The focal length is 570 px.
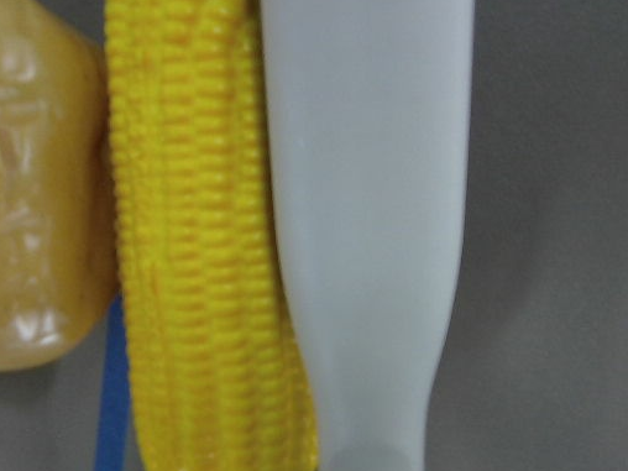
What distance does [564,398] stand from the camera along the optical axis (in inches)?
6.61

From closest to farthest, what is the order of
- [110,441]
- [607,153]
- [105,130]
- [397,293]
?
[397,293] < [105,130] < [607,153] < [110,441]

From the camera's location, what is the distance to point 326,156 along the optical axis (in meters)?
0.099

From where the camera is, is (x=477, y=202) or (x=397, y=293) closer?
(x=397, y=293)

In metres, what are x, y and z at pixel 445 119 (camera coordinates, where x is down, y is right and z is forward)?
(-0.020, 0.023, 0.099)

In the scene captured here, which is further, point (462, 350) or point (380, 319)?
point (462, 350)

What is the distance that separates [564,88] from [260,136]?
0.281 feet

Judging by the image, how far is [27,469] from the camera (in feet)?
0.646

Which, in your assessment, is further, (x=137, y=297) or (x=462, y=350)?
(x=462, y=350)

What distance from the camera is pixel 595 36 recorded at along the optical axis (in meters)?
0.144

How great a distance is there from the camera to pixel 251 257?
11.5 cm

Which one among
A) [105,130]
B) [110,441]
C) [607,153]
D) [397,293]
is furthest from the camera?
[110,441]

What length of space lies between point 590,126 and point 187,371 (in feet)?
0.386

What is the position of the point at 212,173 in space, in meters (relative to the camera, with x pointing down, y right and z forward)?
(-0.012, -0.020, 0.111)

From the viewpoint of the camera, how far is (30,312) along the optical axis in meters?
0.124

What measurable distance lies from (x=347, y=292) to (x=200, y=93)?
0.047 metres

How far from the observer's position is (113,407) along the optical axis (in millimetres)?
186

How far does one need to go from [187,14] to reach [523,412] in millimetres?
142

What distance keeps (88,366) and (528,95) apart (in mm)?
155

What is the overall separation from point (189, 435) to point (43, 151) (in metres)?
0.068

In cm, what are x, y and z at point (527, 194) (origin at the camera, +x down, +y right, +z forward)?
(-1.1, 5.8, 15.5)

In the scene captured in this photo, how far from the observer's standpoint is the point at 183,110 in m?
0.110

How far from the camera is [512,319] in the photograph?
0.164 m
